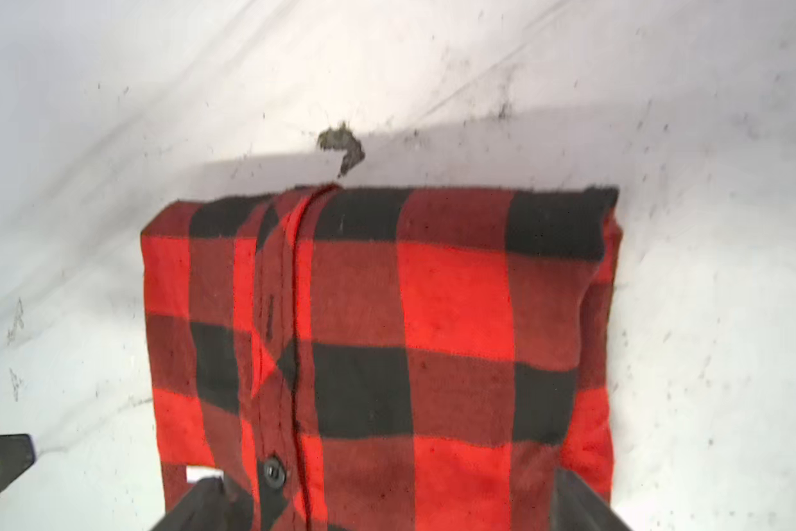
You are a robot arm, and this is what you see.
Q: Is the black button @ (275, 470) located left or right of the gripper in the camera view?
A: Left.
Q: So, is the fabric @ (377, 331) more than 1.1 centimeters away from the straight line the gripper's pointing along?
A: Yes.
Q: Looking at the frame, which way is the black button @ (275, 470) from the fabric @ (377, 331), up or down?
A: Down.
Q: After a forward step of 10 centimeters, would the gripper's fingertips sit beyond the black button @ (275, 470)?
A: Yes.
